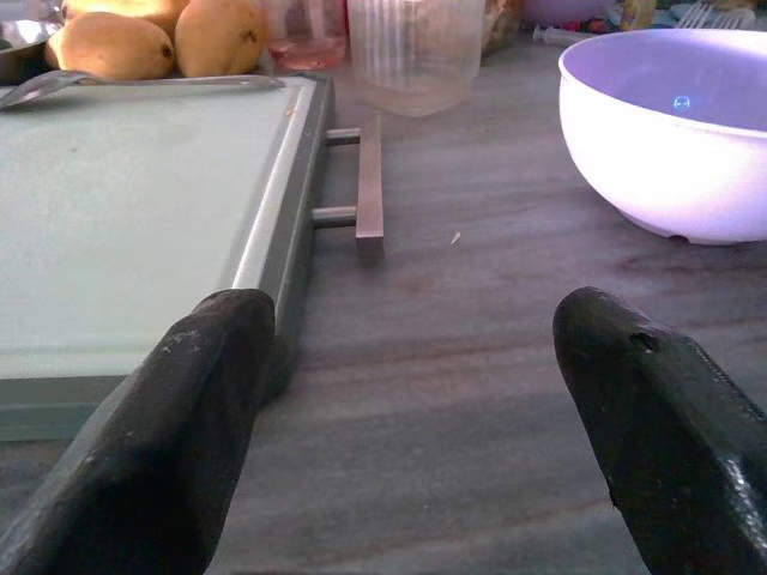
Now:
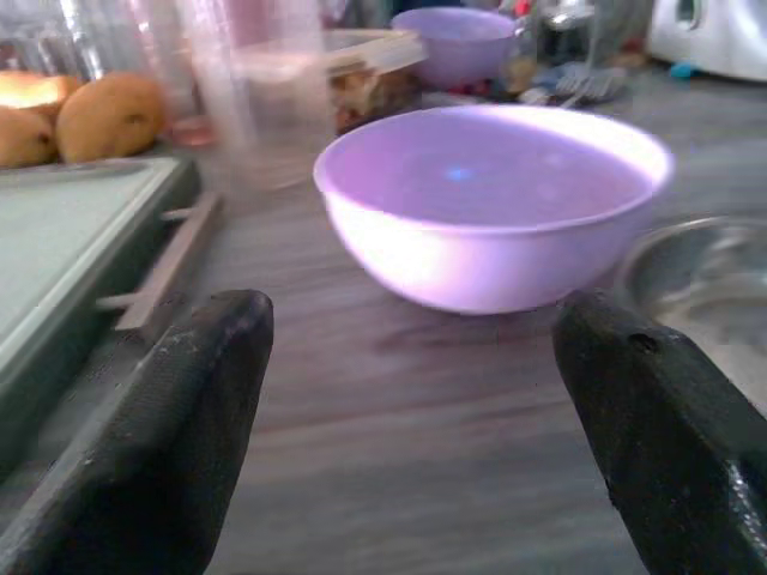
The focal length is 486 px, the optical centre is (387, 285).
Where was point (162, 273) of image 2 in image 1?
[369, 188]
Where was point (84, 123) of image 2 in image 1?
[205, 37]
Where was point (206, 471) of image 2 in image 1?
on the gripper
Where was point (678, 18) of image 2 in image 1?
out of view
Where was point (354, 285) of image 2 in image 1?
[560, 211]
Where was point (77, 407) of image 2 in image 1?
[327, 315]
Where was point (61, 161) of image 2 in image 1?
[183, 76]
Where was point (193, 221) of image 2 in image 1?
[369, 139]
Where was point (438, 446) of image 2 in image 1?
[730, 362]
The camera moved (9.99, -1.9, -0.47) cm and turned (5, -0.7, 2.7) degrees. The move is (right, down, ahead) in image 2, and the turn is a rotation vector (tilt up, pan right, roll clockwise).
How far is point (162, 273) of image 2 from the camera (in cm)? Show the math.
In image 1: (369, 188)
Lens distortion: small
Without the rotation = (369, 188) rotated by (-5, 0.7, -2.7) degrees = (372, 232)
Parallax in x = 372 − 162 = 210 px
Pixels from centre = 372 − 387 = -15 px
Depth = (focal length × move right − pixels from centre × move ahead) / parallax = (486 × 9.99 − (-15) × (-0.47)) / 210 = (4855.14 − 7.05) / 210 = 4848.09 / 210 = 23.1 cm
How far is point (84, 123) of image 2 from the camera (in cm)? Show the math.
In image 1: (205, 37)
Lens distortion: small
Without the rotation = (205, 37) rotated by (-5, 0.7, -2.7) degrees = (209, 97)
Parallax in x = 209 − 84 = 125 px
Pixels from centre = 209 − 387 = -178 px
Depth = (focal length × move right − pixels from centre × move ahead) / parallax = (486 × 9.99 − (-178) × (-0.47)) / 125 = (4855.14 − 83.66) / 125 = 4771.48 / 125 = 38.2 cm
